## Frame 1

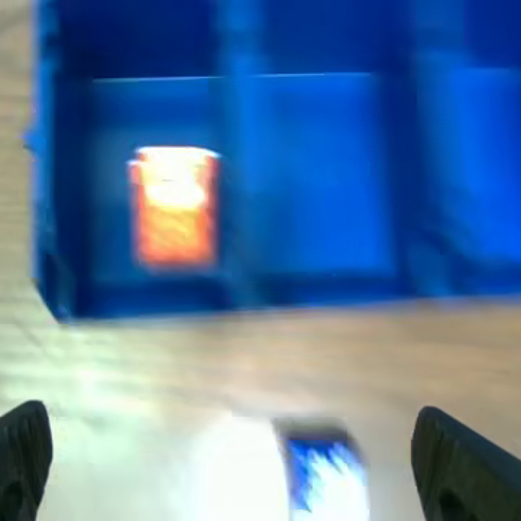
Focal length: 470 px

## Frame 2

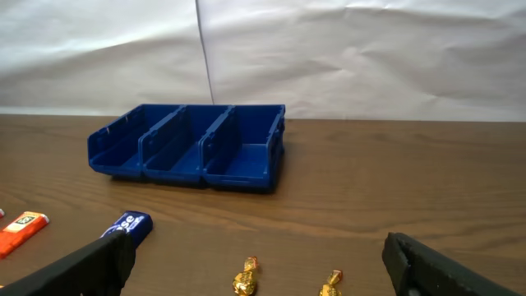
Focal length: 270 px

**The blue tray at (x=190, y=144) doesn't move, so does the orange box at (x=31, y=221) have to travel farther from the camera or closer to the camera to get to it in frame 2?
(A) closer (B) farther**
B

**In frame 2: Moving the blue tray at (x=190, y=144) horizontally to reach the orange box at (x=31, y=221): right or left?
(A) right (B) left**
B

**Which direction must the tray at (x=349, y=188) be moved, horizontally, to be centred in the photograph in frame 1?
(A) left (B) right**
A

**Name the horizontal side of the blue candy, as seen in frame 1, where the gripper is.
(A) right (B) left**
B

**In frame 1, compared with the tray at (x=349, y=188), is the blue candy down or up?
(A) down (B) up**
A

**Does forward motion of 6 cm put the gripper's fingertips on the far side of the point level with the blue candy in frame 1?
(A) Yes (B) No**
B

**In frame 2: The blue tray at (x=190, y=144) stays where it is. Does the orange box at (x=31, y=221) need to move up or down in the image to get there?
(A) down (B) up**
B

